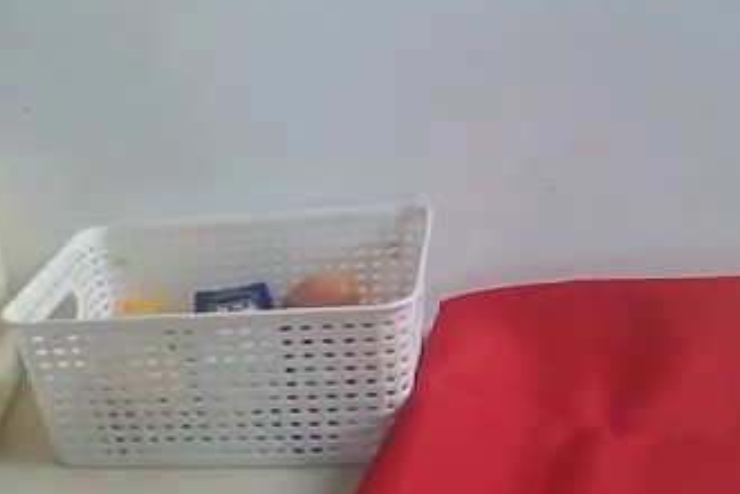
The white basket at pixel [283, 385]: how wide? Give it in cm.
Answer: 20.2 centimetres
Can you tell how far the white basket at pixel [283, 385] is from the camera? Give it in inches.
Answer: 21.4 inches
